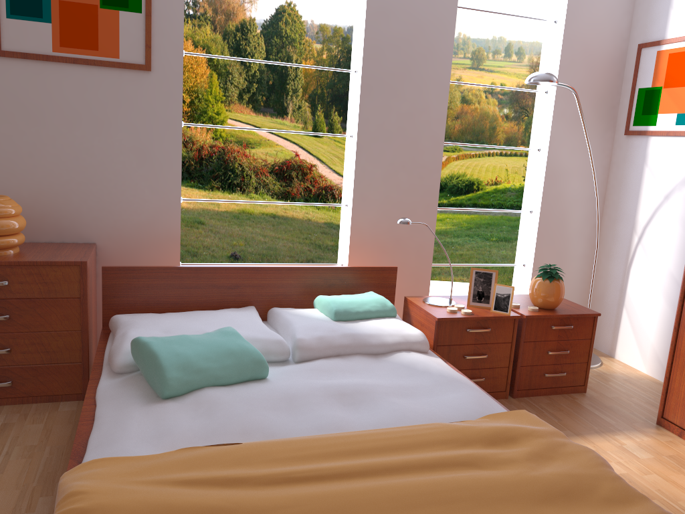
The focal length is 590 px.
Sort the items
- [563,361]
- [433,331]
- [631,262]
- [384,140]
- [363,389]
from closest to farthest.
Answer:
[363,389] < [433,331] < [563,361] < [384,140] < [631,262]

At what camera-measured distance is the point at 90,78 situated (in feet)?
8.86

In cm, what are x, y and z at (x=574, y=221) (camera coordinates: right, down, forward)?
(143, -22, 366)

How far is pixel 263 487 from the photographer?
1.46 m

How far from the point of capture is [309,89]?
507 centimetres

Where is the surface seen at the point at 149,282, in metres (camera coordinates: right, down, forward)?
(-0.88, 0.11, 2.71)

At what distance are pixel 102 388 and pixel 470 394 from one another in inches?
50.7

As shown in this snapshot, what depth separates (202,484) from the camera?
1.45 m

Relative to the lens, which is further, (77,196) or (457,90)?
(457,90)

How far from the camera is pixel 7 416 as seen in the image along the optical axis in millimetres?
2393

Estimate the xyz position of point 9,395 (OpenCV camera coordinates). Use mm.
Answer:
(-1397, 582, 2486)

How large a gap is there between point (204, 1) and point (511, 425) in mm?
4142

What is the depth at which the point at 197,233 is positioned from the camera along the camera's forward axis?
16.5ft

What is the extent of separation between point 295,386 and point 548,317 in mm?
1405

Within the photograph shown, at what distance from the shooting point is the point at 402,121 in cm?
319

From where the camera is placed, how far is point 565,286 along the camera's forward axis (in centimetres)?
374

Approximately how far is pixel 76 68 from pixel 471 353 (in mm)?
2230

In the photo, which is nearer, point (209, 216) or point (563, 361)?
point (563, 361)

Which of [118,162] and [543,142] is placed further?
[543,142]

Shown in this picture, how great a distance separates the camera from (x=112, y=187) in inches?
111

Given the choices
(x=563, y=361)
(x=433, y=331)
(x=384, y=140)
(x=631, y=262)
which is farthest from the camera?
(x=631, y=262)

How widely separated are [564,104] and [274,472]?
9.35 feet

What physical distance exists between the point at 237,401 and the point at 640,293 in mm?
2552
